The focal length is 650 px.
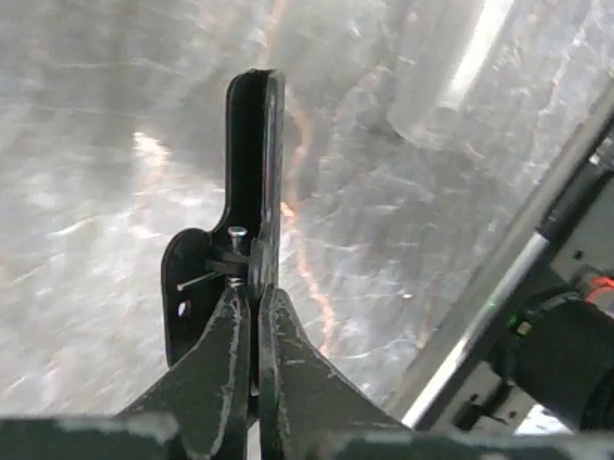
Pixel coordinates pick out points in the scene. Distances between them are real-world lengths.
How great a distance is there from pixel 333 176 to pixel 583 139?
150 mm

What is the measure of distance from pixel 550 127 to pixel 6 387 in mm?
288

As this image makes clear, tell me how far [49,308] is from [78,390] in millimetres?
45

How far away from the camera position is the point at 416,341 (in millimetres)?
360

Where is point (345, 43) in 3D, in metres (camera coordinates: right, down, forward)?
(0.015, -0.078, 0.269)

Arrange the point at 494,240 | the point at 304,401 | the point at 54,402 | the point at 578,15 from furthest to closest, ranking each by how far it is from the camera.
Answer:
1. the point at 494,240
2. the point at 578,15
3. the point at 54,402
4. the point at 304,401

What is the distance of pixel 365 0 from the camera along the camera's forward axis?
0.871ft

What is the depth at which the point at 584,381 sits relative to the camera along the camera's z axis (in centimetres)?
32.9

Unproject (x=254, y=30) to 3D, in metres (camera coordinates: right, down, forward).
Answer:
(-0.021, -0.078, 0.250)

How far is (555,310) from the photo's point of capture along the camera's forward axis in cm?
36.1

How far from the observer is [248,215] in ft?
0.485

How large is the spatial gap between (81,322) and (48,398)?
40 mm

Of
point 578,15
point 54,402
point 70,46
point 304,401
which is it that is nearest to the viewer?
point 304,401

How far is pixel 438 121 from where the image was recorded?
0.306 m

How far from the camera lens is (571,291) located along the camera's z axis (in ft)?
1.224

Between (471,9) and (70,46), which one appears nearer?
(70,46)

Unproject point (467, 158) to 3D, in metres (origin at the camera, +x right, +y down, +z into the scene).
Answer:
(0.078, -0.035, 0.322)

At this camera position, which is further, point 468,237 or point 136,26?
point 468,237

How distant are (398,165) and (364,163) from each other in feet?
0.062

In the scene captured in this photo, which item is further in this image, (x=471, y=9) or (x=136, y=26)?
(x=471, y=9)

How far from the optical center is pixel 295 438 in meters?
0.070

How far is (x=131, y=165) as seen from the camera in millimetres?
251

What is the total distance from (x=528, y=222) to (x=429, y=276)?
0.213 feet
